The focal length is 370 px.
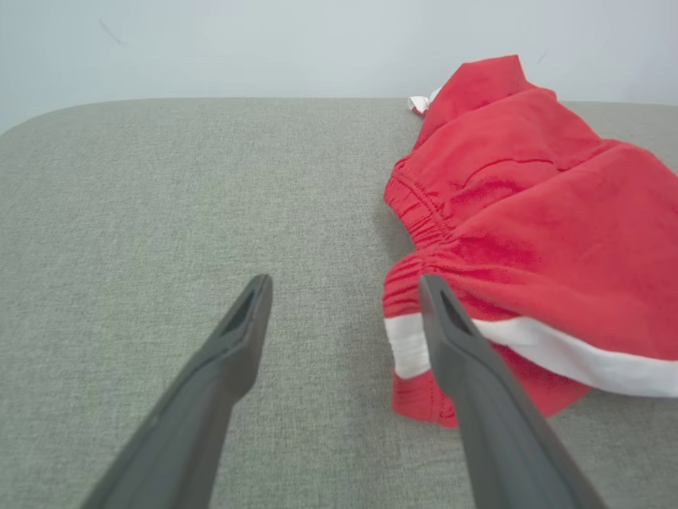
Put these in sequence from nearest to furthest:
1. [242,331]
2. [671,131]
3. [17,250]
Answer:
1. [242,331]
2. [17,250]
3. [671,131]

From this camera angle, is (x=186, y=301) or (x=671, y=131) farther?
(x=671, y=131)

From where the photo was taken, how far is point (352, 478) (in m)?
0.13

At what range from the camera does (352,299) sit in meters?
0.18

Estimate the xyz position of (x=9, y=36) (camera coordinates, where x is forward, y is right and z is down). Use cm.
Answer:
(43.6, -40.2, -26.7)

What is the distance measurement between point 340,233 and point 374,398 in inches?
3.79

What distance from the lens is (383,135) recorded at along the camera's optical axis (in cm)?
29.7

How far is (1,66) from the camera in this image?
1.500 feet

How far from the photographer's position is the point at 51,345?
162 millimetres

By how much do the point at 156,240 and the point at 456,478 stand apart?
190 mm

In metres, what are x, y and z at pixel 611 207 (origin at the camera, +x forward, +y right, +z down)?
(0.159, 0.121, -0.021)

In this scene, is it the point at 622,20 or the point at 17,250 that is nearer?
the point at 17,250

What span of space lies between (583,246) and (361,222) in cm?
11.3

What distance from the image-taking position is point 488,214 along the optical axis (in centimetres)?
15.1

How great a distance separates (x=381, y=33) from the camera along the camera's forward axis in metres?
0.47

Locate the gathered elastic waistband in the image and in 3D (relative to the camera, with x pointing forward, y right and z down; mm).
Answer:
(414, 220), at (181, 37, -17)

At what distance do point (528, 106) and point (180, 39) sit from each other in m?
0.43

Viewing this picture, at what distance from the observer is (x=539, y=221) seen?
150mm
